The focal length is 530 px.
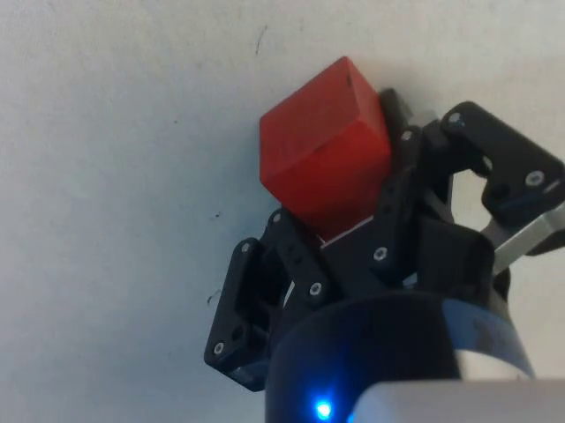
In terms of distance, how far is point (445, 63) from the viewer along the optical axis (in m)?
0.233

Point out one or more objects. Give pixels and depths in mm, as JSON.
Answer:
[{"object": "cube", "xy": [323, 156], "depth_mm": 203}]

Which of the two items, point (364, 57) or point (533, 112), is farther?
point (533, 112)

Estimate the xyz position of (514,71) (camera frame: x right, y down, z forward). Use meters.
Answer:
(0.100, -0.065, 0.236)

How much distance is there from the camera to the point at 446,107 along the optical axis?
248 mm

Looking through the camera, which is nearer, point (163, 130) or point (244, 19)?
point (244, 19)

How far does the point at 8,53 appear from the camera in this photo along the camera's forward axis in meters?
0.227

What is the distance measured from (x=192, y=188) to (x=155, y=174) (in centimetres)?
1.9

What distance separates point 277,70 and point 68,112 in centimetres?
9.8

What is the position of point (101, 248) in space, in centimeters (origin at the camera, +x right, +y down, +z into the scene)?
(-10.4, 1.5, 30.8)

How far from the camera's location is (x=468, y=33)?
22.4 cm

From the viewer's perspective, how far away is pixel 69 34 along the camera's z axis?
0.729ft

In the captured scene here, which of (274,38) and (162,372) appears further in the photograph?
(162,372)

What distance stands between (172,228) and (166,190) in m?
0.028

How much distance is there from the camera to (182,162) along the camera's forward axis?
0.267 metres

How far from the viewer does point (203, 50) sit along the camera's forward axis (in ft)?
0.746

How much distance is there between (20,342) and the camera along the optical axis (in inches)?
14.56

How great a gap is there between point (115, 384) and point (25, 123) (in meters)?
0.232
